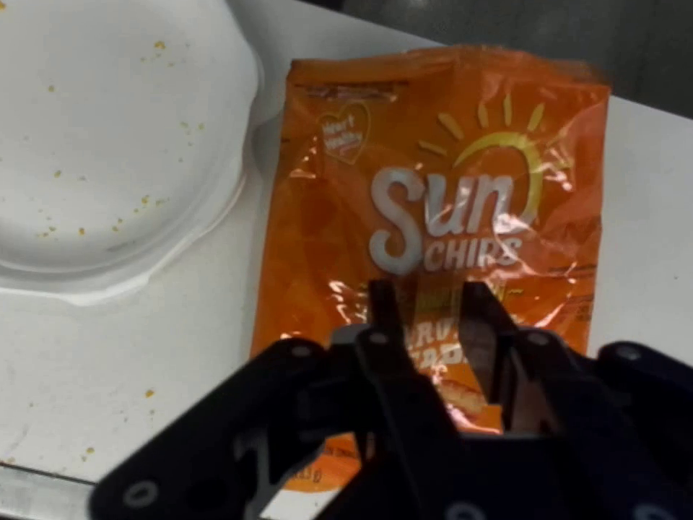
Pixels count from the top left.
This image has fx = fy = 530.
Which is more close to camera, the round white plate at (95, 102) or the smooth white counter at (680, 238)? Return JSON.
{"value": "round white plate"}
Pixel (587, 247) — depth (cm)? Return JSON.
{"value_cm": 17.5}
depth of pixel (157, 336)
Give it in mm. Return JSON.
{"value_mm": 200}
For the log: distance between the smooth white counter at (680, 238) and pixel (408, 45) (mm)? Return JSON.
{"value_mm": 142}
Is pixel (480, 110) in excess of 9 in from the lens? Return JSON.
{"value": false}
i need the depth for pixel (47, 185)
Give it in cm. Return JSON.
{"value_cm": 19.6}
